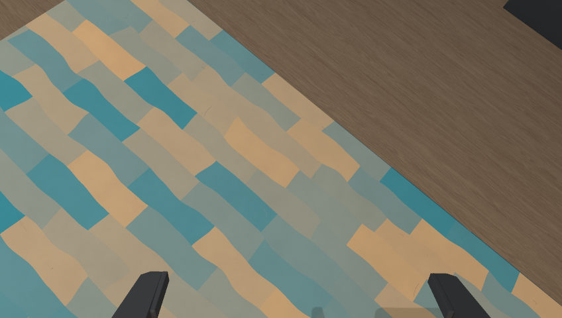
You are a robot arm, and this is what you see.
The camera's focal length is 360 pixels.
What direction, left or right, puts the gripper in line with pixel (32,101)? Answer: For alignment with pixel (32,101), the direction of travel is left.
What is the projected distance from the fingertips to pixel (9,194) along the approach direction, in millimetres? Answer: The forward offset of pixel (9,194) from the gripper's fingertips along the tool axis is 181 millimetres.
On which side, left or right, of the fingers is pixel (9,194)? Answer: Relative to the end effector, pixel (9,194) falls on the left.
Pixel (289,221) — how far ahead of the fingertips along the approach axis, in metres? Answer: Only counting the approach direction, pixel (289,221) is forward of the fingertip plane by 0.186 metres.
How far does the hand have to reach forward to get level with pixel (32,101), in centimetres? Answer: For the fingertips to be even with pixel (32,101), the arm must advance 25.1 centimetres.
